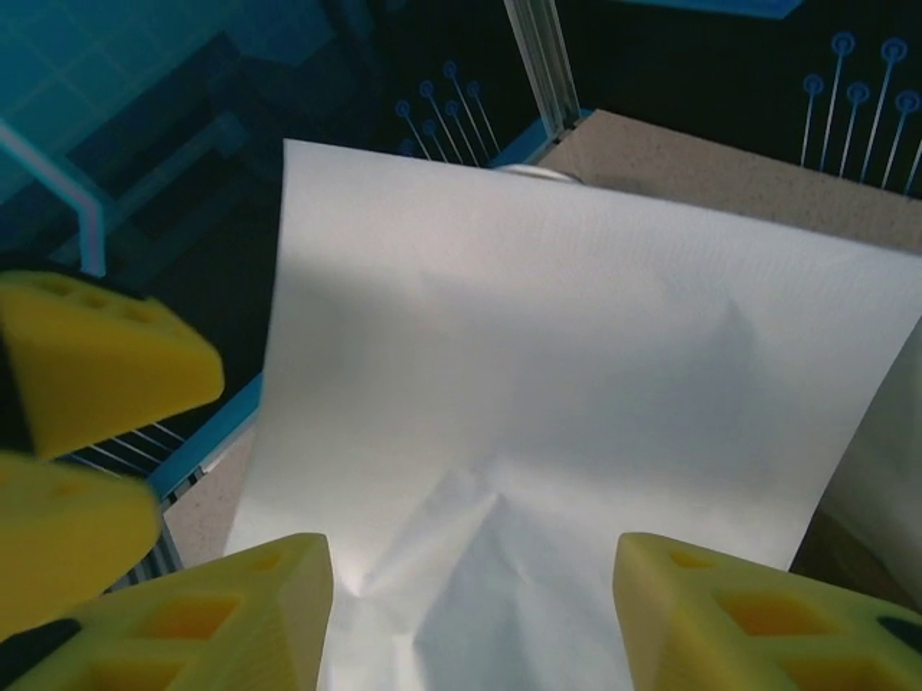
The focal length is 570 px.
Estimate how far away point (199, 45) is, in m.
0.488
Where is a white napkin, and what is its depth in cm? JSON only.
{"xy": [523, 370], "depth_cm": 18.9}
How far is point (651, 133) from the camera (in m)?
0.649
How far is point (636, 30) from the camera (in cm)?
58.5
